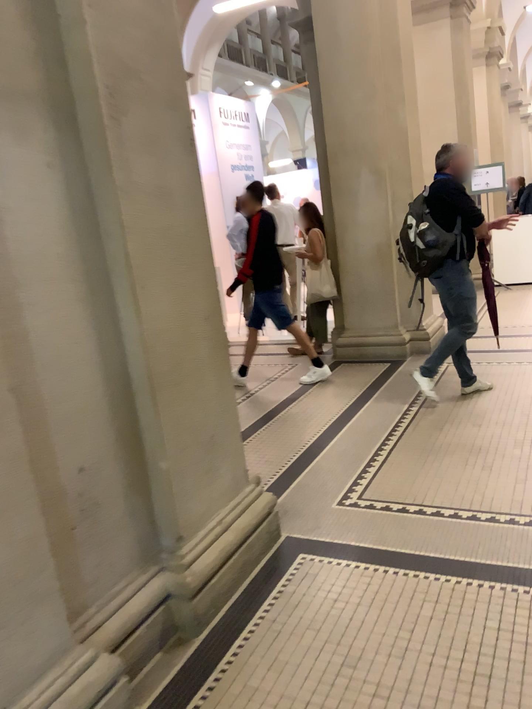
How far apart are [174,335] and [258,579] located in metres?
1.07

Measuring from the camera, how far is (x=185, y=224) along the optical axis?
2.31 meters

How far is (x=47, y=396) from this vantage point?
1.79 m

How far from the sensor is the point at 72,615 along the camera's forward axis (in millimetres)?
1839

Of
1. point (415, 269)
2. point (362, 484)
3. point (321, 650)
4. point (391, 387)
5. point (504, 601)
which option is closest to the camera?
point (321, 650)

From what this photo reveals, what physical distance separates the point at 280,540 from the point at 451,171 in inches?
109

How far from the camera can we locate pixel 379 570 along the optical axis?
94.3 inches

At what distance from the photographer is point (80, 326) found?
1.92 m

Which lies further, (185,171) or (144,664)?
(185,171)

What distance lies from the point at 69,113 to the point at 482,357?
4015 mm

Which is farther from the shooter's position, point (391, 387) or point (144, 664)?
point (391, 387)

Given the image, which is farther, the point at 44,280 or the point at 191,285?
the point at 191,285

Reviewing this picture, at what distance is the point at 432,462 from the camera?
3307 mm

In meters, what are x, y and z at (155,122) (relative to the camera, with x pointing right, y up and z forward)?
(-0.40, 0.83, 2.13)

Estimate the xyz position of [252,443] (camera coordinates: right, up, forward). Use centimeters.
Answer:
(-10, -60, 391)

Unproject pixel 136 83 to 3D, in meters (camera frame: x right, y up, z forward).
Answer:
(-0.45, 0.93, 2.04)

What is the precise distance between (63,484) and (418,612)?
1318mm

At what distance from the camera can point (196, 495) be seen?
2342 mm

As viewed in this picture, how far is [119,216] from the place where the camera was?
1.97 metres

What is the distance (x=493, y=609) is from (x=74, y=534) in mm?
1459

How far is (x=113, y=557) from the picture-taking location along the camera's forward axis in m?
2.04

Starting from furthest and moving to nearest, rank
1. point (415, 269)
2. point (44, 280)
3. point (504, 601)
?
1. point (415, 269)
2. point (504, 601)
3. point (44, 280)

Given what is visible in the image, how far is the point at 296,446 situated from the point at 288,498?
0.69m
